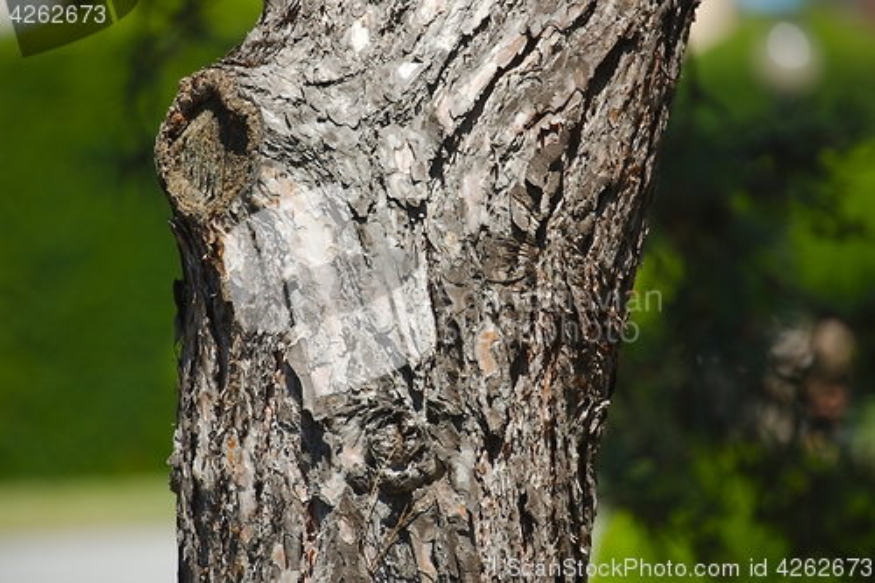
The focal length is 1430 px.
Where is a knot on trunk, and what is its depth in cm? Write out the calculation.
Position in the image: (209, 146)
Edge pixels: (196, 217), (219, 70)
Apparent span = √((219 − 196)² + (217 − 70)²) = 149 px
Physical span ≈ 8.5 cm
Depth = focal length × physical span / apparent span = 1430 × 8.5 / 149 = 81.6 cm
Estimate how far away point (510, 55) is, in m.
0.82
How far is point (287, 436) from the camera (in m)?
0.79
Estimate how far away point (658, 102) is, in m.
0.87
